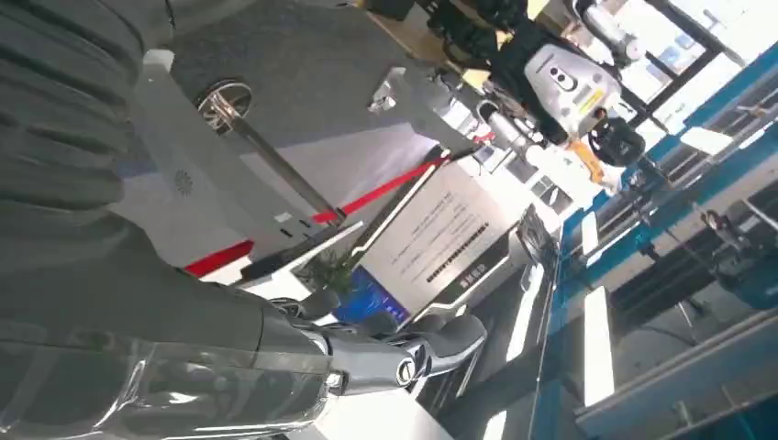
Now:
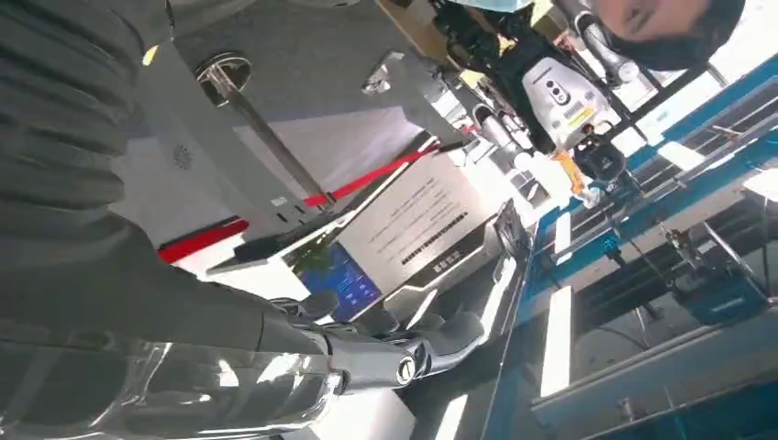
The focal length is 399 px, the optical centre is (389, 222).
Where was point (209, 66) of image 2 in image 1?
[209, 94]
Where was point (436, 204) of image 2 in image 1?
[456, 218]
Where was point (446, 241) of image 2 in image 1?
[470, 255]
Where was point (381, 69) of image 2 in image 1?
[384, 85]
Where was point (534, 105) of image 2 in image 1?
[539, 95]
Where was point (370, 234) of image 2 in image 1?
[392, 254]
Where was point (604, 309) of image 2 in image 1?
[643, 308]
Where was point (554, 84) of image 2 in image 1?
[558, 71]
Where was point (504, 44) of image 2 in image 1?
[501, 38]
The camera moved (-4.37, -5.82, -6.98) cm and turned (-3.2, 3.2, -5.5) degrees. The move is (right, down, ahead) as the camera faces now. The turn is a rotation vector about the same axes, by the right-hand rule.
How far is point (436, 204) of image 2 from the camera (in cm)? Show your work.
In image 1: (456, 218)
Lens distortion: small
Corrected for the turn = (456, 218) rotated by (3.2, -3.2, 5.5) degrees = (435, 201)
Parallax in y = 201 - 204 = -3 px, too small to triangulate
Estimated depth ≈ 841.6 cm
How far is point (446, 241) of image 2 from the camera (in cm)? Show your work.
In image 1: (470, 255)
Lens distortion: small
Corrected for the turn = (470, 255) rotated by (3.2, -3.2, 5.5) degrees = (444, 239)
Parallax in x = 444 - 446 = -2 px, too small to triangulate
Estimated depth ≈ 852.2 cm
